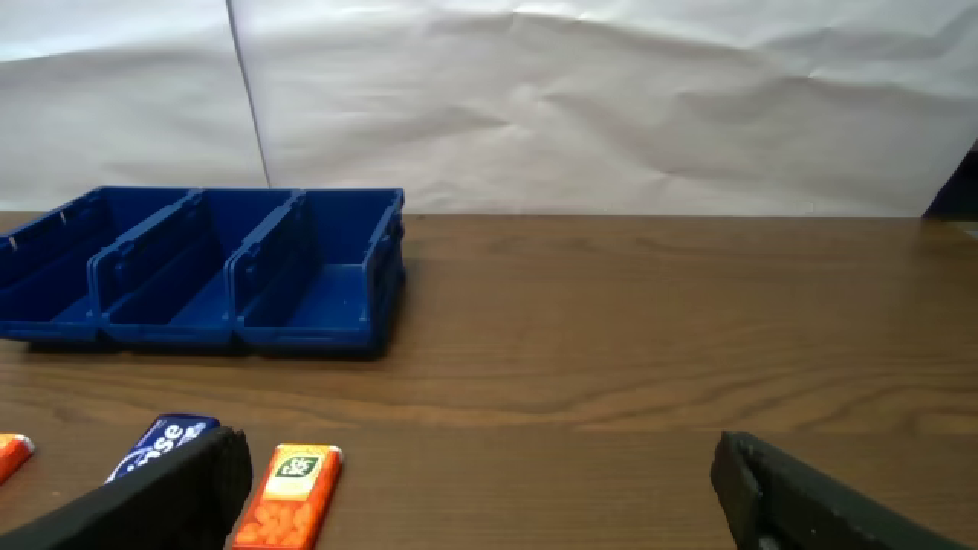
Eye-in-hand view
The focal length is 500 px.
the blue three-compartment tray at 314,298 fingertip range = 38 cm
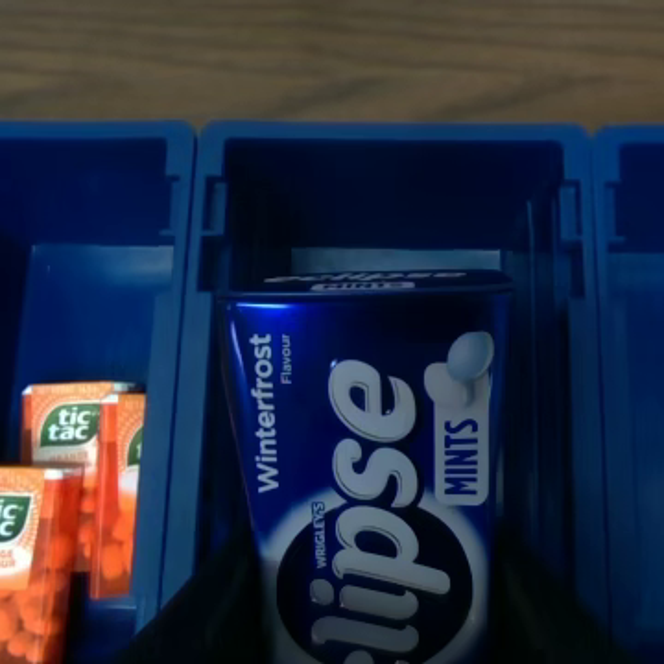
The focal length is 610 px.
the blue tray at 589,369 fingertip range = 7 cm
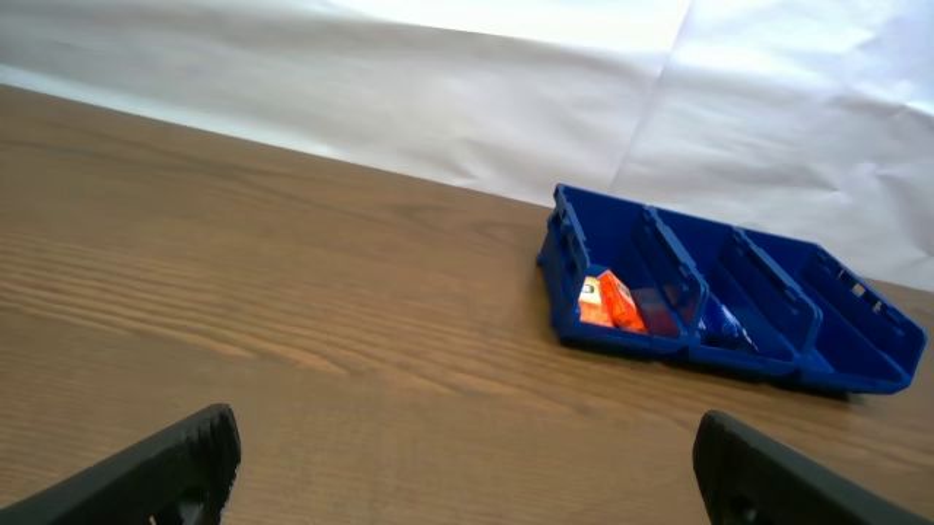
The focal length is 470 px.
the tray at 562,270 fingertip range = 33 cm
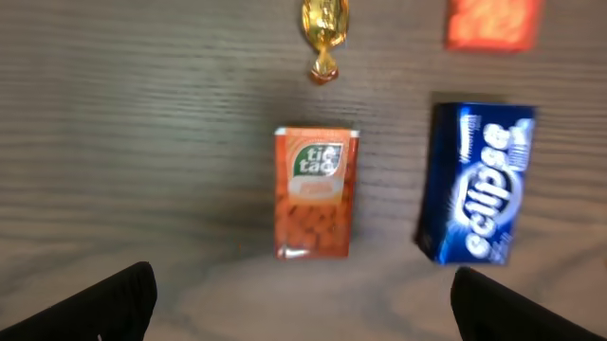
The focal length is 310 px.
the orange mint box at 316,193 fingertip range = 5 cm
